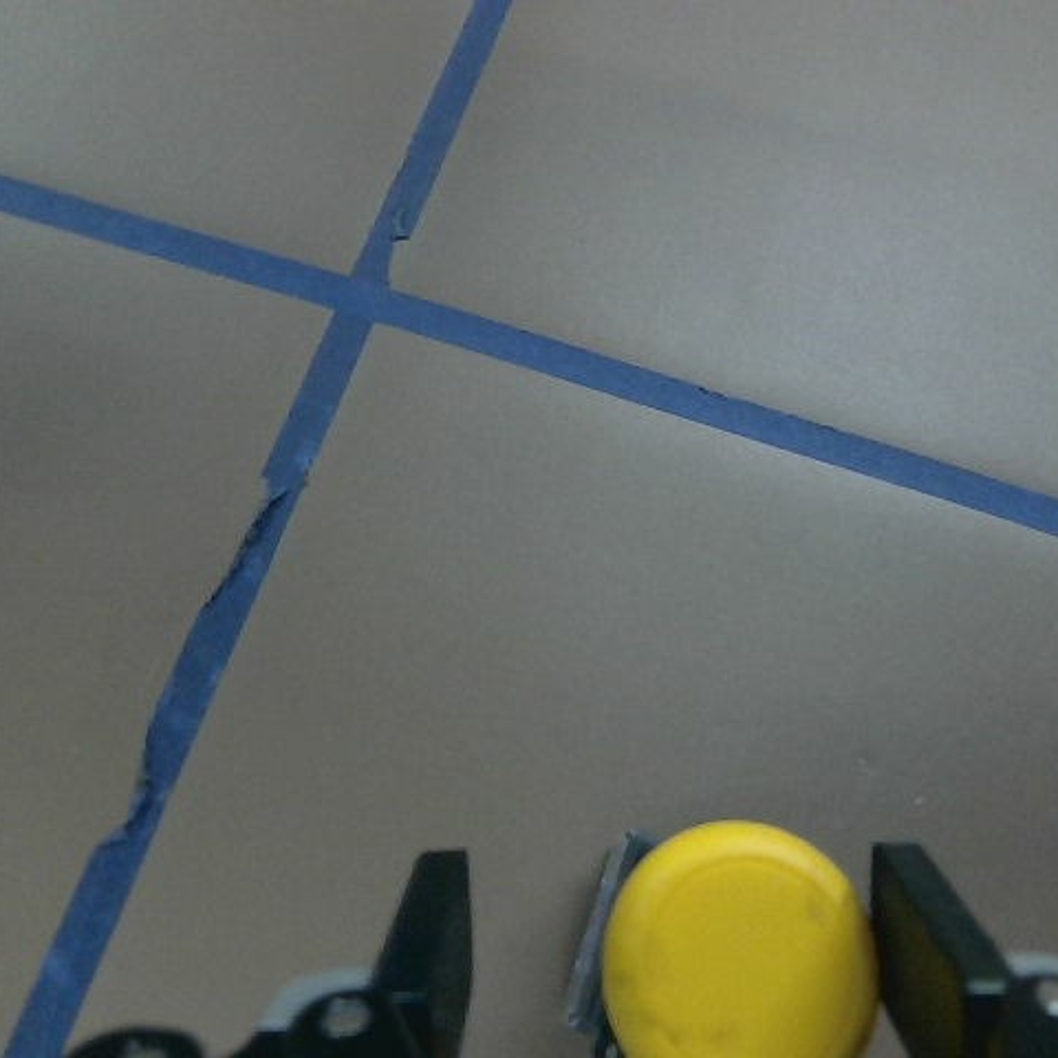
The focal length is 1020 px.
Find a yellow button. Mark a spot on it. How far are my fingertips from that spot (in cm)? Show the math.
Where the fingertips would meet: pixel (668, 905), depth ≈ 16.0 cm
Yellow button: pixel (741, 948), depth ≈ 14.0 cm
Ahead = object depth - fingertip depth = 14.0 - 16.0 = -2.0 cm
Right of the fingertips ≈ 0.9 cm
Down from the fingertips ≈ -0.2 cm
Straight-line distance = sqrt(ahead^2 + right^2 + down^2) = sqrt((-2.0)^2 + 0.9^2 + (-0.2)^2) = 2.2 cm
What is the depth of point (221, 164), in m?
0.260
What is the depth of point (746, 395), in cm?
25.6
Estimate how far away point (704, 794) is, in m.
0.221
